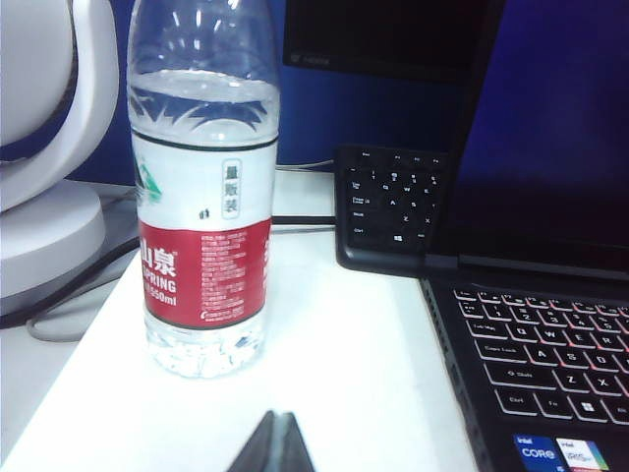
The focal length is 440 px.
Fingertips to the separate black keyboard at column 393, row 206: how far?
Around 30.6 cm, I'd say.

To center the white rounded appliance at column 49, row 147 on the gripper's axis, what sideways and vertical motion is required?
The gripper should go 20.4 cm to the left and 2.8 cm down.

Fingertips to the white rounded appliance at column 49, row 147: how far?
Around 34.0 cm, I'd say.

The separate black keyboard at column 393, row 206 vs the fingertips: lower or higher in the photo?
The separate black keyboard at column 393, row 206 is higher in the photo.

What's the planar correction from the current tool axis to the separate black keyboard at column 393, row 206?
The alignment correction needed for the separate black keyboard at column 393, row 206 in the tool frame is 6.8 cm to the right and 8.5 cm down.

